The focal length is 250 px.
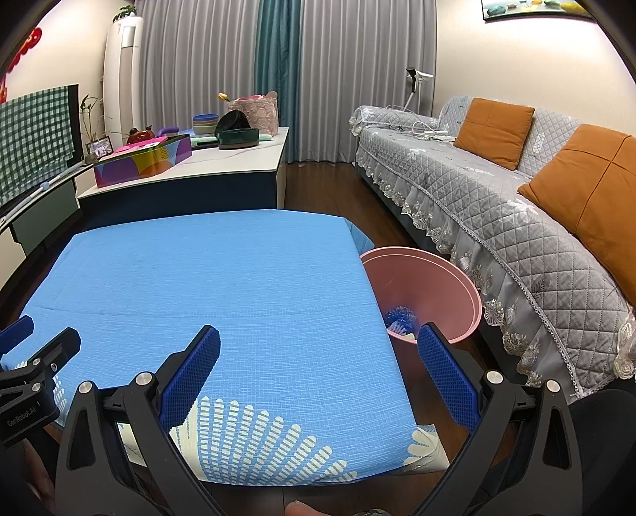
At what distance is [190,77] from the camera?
1548mm

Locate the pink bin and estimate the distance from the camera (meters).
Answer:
[437,278], 0.469 meters

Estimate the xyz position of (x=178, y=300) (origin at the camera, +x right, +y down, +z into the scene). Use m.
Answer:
(-0.192, 0.055, 0.295)

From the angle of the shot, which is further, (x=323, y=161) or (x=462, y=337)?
(x=323, y=161)

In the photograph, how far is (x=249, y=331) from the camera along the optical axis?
26.6 centimetres

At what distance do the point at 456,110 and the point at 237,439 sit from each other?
207.9cm

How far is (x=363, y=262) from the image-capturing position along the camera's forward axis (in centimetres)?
46.4

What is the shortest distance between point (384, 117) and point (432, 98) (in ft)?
2.911

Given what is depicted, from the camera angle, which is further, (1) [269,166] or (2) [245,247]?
(1) [269,166]

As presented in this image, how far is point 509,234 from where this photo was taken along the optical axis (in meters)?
0.430

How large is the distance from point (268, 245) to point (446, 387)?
372mm

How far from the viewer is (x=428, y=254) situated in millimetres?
473

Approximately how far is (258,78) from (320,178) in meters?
1.133

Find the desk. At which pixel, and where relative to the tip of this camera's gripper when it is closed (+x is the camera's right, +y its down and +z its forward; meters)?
(223, 286), offset (-0.134, -0.001, 0.196)

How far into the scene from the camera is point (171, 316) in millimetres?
271

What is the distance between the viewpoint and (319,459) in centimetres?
15.5

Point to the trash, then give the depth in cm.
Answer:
(400, 318), 53.5 cm

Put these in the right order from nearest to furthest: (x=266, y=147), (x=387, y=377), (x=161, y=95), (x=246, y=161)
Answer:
(x=387, y=377) → (x=246, y=161) → (x=266, y=147) → (x=161, y=95)

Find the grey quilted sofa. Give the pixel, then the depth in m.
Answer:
(517,246), 0.408 m

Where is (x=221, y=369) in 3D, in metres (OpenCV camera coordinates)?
(-0.100, 0.113, 0.222)

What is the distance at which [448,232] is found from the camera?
679 mm
